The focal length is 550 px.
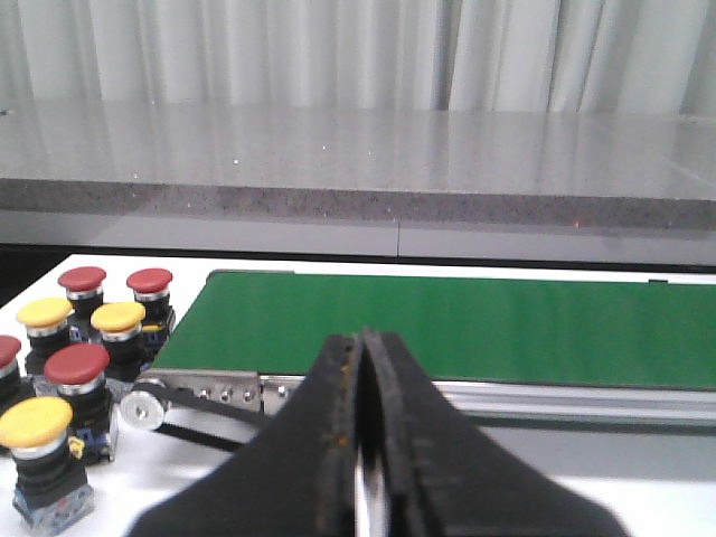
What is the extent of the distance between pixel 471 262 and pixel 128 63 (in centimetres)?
94.2

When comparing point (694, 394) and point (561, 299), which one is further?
point (561, 299)

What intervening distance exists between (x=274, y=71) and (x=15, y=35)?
564 millimetres

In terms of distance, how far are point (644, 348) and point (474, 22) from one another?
0.95 metres

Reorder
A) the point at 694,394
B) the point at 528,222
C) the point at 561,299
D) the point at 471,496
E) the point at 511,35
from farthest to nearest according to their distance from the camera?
the point at 511,35, the point at 528,222, the point at 561,299, the point at 694,394, the point at 471,496

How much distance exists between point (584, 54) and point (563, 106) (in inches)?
4.42

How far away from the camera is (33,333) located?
1.359 ft

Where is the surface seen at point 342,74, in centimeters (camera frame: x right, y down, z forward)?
(-3.7, -38.6, 125.5)

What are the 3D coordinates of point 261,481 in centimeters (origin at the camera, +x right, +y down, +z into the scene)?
(-1.1, 2.8, 6.4)

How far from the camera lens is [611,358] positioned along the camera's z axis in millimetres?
375

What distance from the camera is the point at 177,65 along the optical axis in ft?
3.94

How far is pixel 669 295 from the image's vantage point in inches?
18.09

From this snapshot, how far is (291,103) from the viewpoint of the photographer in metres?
1.25

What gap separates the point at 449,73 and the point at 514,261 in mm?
677

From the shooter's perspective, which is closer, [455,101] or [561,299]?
[561,299]

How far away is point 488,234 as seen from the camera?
66.6 centimetres

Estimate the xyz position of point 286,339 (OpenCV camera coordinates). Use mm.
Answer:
(-52, 69, 395)

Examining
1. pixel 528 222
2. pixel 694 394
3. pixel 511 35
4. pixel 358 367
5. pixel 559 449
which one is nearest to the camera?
pixel 358 367

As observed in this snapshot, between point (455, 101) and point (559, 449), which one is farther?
point (455, 101)

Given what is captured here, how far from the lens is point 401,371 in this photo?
97 millimetres

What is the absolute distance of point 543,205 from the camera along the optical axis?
636 mm

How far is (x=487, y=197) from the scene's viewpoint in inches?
25.14

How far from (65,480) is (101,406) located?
0.05 meters
